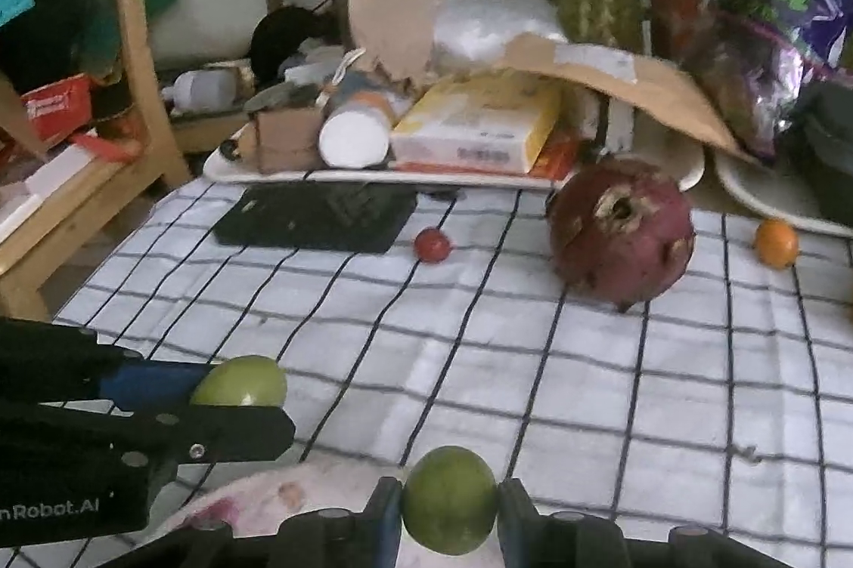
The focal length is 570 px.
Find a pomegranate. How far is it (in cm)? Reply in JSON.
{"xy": [622, 236], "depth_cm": 25.1}
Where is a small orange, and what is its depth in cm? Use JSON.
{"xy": [778, 246], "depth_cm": 28.8}
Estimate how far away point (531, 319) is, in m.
0.29
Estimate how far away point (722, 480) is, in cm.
21.5
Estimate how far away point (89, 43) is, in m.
0.67
